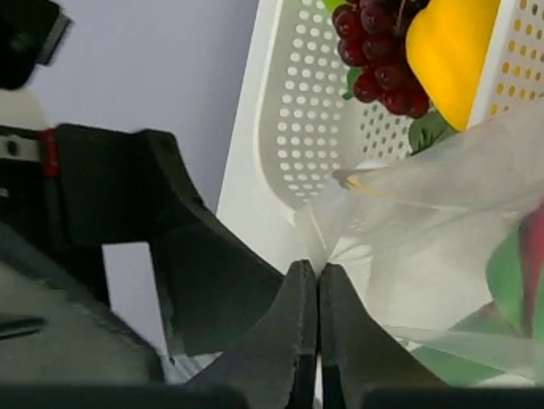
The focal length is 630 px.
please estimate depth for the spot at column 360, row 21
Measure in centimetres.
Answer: ~39.9 cm
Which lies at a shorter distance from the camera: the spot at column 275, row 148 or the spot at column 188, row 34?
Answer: the spot at column 275, row 148
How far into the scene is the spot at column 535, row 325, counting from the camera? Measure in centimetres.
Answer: ~26.2 cm
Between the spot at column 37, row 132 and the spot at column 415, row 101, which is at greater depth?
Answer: the spot at column 415, row 101
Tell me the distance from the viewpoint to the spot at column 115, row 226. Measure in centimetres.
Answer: ~26.7 cm
